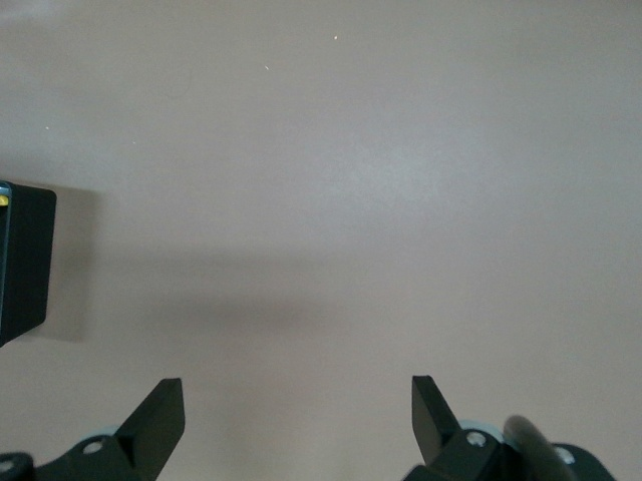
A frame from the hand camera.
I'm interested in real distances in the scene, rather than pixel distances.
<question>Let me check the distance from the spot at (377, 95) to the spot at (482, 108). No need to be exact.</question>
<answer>16cm.</answer>
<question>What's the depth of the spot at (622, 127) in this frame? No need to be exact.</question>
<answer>60cm.</answer>
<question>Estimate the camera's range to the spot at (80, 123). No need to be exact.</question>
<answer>61cm.</answer>
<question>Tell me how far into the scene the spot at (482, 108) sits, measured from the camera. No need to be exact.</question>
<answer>60cm.</answer>
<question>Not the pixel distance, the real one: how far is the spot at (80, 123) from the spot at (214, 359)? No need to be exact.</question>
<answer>44cm.</answer>
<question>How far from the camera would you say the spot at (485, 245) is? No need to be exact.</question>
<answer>62cm.</answer>
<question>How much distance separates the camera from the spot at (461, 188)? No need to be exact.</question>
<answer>61cm.</answer>
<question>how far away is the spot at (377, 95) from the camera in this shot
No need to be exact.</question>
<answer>60cm.</answer>
